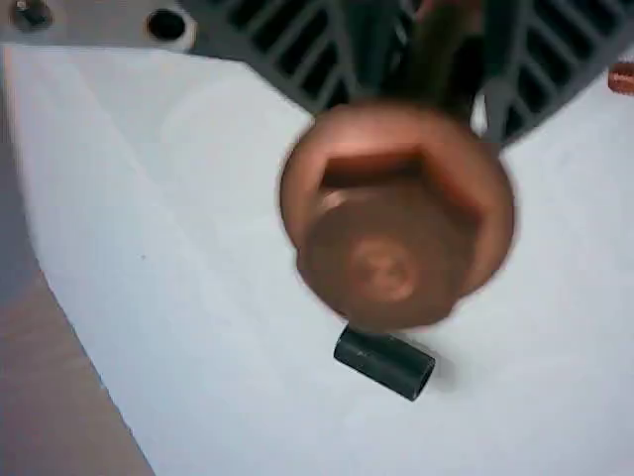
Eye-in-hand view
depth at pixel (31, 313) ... 22.0 cm
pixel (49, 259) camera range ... 22.8 cm
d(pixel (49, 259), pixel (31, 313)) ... 2.8 cm
